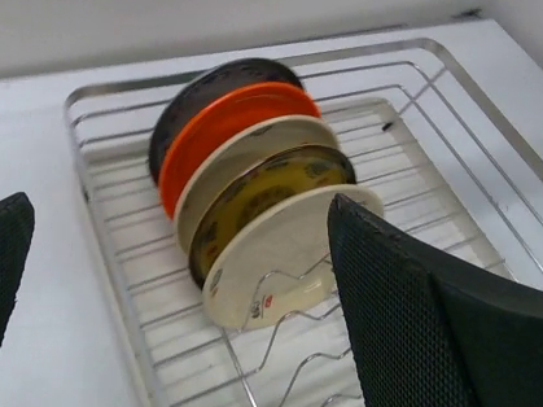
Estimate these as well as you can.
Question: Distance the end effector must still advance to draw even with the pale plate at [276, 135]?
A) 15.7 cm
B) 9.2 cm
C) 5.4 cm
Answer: A

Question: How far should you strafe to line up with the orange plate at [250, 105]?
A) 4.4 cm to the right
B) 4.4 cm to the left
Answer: A

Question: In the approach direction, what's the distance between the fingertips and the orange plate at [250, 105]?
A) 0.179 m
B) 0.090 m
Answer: A

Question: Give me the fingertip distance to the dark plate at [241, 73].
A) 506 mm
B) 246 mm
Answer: B

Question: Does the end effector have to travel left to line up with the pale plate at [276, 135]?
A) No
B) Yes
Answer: A

